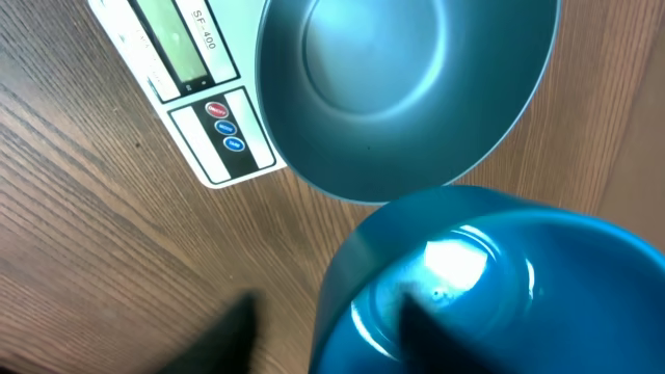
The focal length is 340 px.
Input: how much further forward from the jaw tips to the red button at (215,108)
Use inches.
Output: 6.5 in
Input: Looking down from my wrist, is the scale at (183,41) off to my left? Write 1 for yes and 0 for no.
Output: 1
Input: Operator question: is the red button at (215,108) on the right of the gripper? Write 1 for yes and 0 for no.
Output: 0
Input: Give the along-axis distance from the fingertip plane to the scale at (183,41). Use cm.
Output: 15.4 cm
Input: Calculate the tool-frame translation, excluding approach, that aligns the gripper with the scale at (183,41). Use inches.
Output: 3.6 in to the left, 2.5 in up
